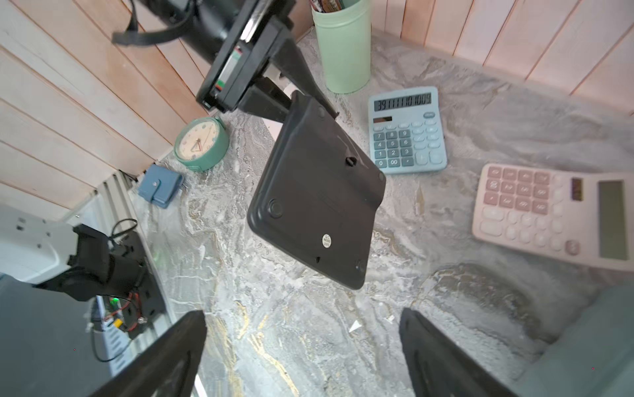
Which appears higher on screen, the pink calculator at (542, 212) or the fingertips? the pink calculator at (542, 212)
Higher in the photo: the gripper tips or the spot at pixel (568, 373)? the gripper tips
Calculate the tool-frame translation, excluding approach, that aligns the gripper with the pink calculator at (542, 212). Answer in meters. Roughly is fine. right 0.31 meters and down 0.06 meters
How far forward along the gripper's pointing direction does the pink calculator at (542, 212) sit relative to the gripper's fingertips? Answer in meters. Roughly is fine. 0.19 meters
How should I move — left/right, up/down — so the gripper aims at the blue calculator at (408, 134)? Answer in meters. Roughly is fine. right 0.18 meters and up 0.00 meters
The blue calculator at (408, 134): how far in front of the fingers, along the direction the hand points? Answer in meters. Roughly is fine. 0.34 meters
